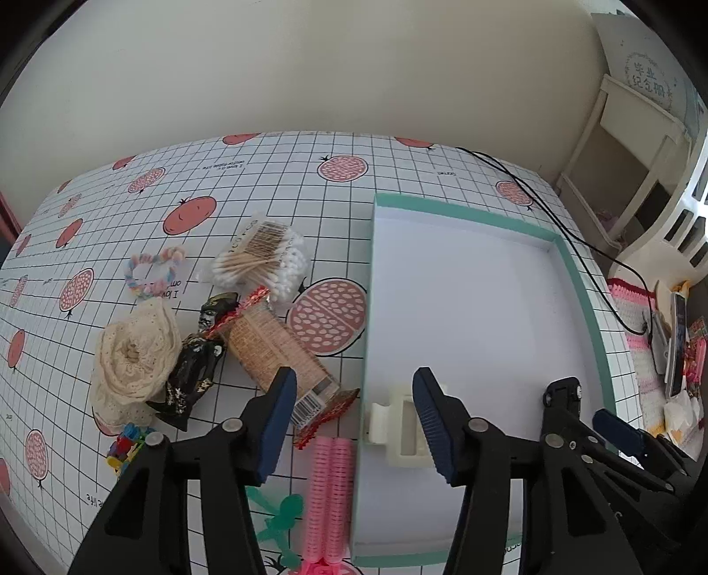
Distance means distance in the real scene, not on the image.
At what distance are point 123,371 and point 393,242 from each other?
23.7cm

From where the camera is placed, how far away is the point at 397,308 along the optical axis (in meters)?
0.206

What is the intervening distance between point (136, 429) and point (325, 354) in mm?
153

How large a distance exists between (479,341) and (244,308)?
0.173m

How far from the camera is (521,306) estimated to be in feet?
0.703

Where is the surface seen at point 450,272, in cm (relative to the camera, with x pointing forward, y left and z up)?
(22.6, -8.6, 2.5)

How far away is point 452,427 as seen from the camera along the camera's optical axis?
0.253ft

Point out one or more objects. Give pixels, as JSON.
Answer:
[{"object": "white tablecloth", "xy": [274, 177]}]

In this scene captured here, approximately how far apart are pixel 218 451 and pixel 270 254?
15.1 cm

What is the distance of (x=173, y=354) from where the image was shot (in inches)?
5.46

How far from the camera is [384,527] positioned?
11.8cm

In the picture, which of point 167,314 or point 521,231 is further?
point 521,231

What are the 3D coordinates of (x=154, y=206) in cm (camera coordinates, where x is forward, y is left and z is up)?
(26.2, 25.1, 12.1)

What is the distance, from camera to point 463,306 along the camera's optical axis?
20.9 cm

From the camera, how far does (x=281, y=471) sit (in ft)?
0.463

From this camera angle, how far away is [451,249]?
0.789 ft

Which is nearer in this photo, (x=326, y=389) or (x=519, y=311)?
(x=326, y=389)
